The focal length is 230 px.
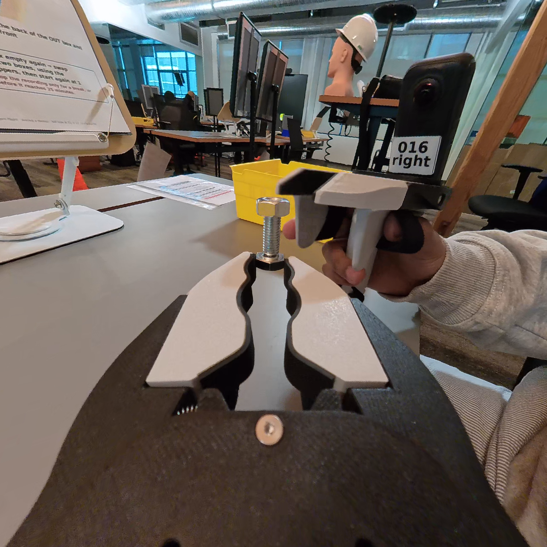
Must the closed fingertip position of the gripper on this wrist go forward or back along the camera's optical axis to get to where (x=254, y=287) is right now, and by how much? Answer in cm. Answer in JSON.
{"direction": "forward", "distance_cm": 15.5}

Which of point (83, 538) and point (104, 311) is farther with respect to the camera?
point (104, 311)

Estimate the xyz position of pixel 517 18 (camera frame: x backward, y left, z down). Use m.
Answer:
(-3.275, -3.478, -3.645)

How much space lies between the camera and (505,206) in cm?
166.2

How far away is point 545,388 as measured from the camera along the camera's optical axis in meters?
0.242

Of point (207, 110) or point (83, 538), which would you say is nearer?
point (83, 538)

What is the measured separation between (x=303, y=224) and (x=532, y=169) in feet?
8.898

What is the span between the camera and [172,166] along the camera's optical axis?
4.143 m

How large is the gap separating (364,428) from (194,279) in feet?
0.923

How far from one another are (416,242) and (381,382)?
123 mm

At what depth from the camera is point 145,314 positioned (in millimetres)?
242

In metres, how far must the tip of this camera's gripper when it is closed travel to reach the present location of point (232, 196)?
0.540

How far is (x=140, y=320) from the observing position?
0.773 feet

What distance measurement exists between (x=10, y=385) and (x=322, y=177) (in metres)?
0.271

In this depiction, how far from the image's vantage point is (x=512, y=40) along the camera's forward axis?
368.0 centimetres

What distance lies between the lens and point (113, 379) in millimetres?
64

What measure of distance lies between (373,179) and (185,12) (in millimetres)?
7661

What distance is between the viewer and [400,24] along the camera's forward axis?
91.76 inches

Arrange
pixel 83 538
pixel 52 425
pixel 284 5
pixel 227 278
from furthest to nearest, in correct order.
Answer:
pixel 284 5
pixel 52 425
pixel 227 278
pixel 83 538

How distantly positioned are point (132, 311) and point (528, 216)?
225.7cm

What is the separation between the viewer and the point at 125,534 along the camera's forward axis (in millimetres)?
37

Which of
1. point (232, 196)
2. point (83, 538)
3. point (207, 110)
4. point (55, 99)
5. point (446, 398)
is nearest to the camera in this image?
point (83, 538)

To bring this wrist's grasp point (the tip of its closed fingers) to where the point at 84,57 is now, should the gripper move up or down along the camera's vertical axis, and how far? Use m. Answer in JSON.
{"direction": "up", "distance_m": 0.293}

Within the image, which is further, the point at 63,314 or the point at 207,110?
the point at 207,110

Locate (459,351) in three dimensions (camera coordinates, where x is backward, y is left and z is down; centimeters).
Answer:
(-119.6, -97.0, 40.6)

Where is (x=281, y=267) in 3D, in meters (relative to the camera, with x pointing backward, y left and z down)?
(-0.133, -0.005, -0.004)

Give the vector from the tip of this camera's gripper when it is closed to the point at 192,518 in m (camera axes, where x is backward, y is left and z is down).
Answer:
(0.105, 0.012, 0.051)
